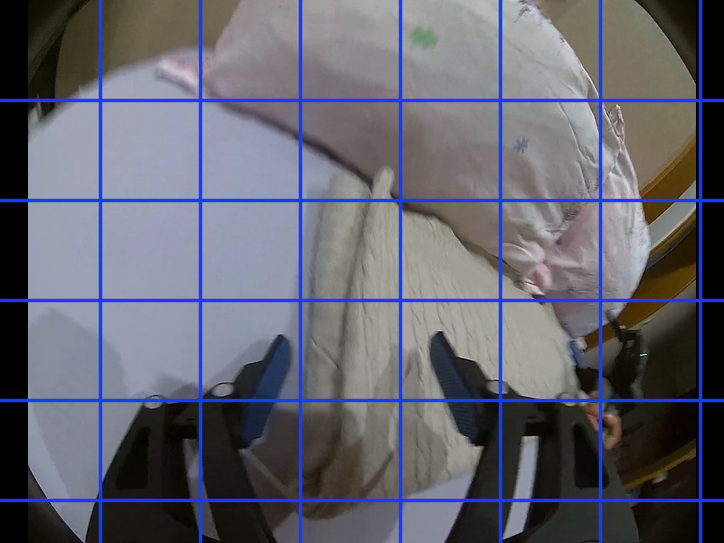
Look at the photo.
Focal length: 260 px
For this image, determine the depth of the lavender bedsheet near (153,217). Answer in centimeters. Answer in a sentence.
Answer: In camera coordinates, the lavender bedsheet near (153,217) has a depth of 9 cm.
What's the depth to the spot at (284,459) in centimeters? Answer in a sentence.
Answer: The distance between the lens and the spot at (284,459) is 8 cm.
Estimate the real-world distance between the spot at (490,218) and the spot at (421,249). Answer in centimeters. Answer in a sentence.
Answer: As the crow flies, the spot at (490,218) to the spot at (421,249) is 10 cm.
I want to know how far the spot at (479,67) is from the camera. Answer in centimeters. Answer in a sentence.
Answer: From the lens, the spot at (479,67) is about 14 cm away.
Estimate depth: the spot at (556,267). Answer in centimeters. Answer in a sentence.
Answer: The spot at (556,267) sits 35 cm from the camera.
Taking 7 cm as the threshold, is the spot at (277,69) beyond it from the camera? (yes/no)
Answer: yes
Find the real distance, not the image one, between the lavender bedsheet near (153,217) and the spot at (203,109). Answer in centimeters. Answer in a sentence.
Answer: The direct distance between the lavender bedsheet near (153,217) and the spot at (203,109) works out to 12 cm.
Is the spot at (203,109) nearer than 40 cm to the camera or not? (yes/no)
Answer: yes
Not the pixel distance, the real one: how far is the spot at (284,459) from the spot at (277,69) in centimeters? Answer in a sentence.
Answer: The spot at (284,459) and the spot at (277,69) sit about 25 cm from each other.
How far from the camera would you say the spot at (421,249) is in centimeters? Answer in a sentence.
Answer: The spot at (421,249) has a depth from the camera of 21 cm.
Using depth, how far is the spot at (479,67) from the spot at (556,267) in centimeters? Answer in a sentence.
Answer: As the crow flies, the spot at (479,67) to the spot at (556,267) is 36 cm.
